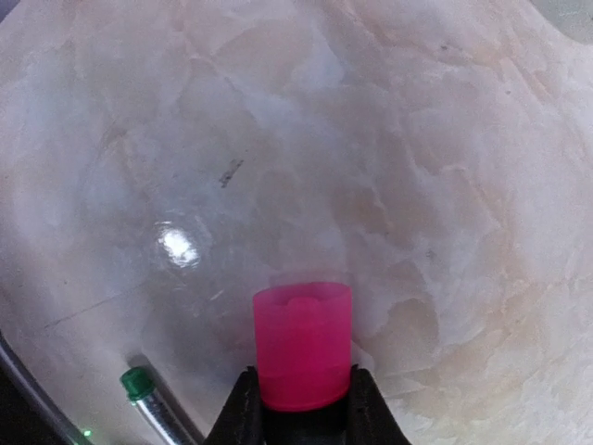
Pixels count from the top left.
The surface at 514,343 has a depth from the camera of 10.1 cm.
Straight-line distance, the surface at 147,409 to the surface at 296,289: 6.4 cm.
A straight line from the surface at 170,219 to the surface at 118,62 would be 5.1 cm long.
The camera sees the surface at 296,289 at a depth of 9.1 cm.
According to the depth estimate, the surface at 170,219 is 8.8 cm from the camera.
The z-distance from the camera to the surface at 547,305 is 10.0 cm.
